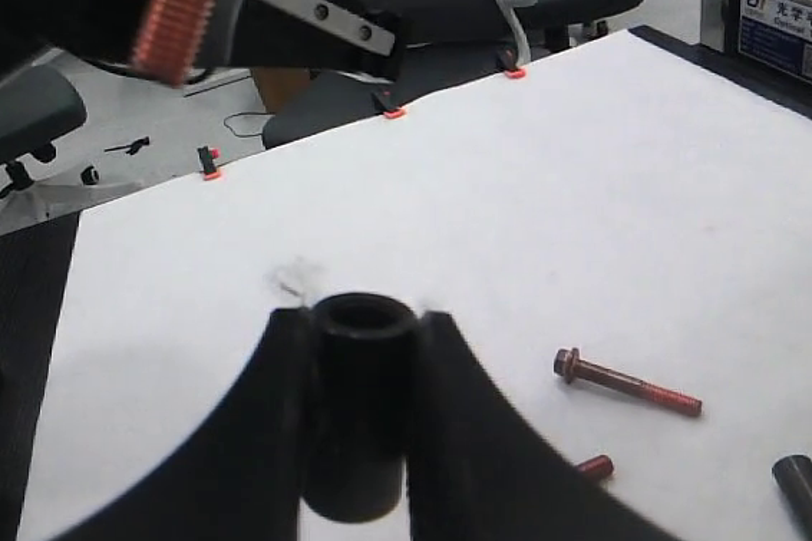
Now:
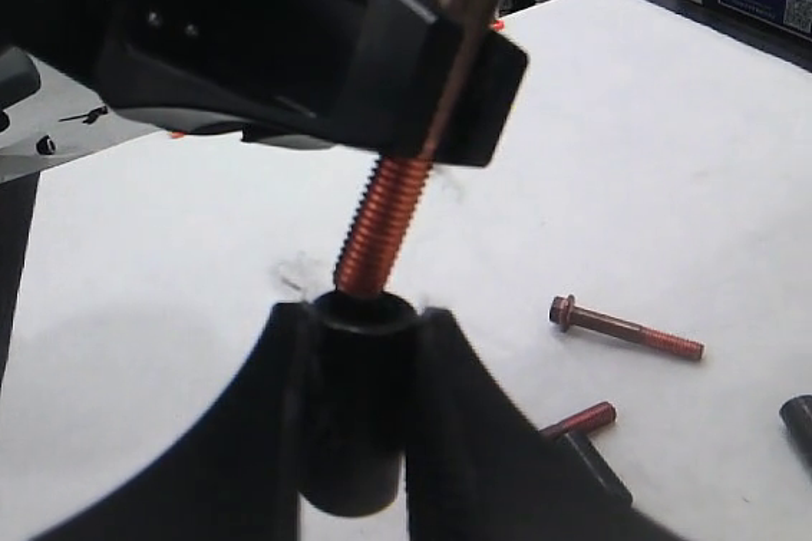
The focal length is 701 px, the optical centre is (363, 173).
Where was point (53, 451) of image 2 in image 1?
[83, 484]
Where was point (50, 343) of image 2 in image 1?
[84, 379]
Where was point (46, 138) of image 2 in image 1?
[90, 168]
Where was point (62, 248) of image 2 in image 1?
[98, 287]
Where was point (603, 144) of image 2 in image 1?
[615, 195]
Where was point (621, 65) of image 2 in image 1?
[638, 115]
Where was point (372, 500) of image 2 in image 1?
on the gripper
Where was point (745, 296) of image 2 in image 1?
[746, 353]
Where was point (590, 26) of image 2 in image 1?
[609, 75]
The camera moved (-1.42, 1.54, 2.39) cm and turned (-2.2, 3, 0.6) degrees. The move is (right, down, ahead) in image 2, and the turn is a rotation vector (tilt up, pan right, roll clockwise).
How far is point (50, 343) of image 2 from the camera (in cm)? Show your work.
In image 1: (84, 379)
Lens distortion: small
Corrected for the turn = (84, 379) rotated by (2.2, -3, -0.6) degrees = (46, 357)
Shift in y = 357 − 343 = 14 px
Pixels from centre = 357 − 173 = 184 px
Depth = (focal length × move down − pixels from centre × move ahead) / shift = (701 × 1.54 − 184 × 2.39) / 14 = (1079.54 − 439.76) / 14 = 639.78 / 14 = 45.7 cm
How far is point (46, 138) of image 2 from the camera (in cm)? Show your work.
In image 1: (90, 168)
Lens distortion: small
Corrected for the turn = (90, 168) rotated by (2.2, -3, -0.6) degrees = (46, 144)
Shift in y = 144 − 138 = 6 px, too small to triangulate
Depth by eye ≈ 225.8 cm
